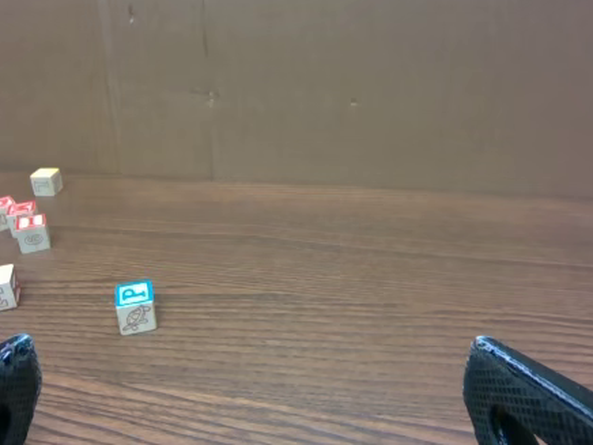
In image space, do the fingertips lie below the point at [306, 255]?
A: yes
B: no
A: yes
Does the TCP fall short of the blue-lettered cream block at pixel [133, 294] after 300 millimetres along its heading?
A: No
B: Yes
A: No
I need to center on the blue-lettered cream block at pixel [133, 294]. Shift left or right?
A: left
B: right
A: left
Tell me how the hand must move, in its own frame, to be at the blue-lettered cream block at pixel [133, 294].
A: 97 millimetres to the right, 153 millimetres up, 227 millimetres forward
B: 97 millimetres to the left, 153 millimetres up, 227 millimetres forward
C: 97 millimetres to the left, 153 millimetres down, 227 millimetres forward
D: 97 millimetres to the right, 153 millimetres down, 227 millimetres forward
C: 97 millimetres to the left, 153 millimetres down, 227 millimetres forward
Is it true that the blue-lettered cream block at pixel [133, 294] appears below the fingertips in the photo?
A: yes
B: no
B: no
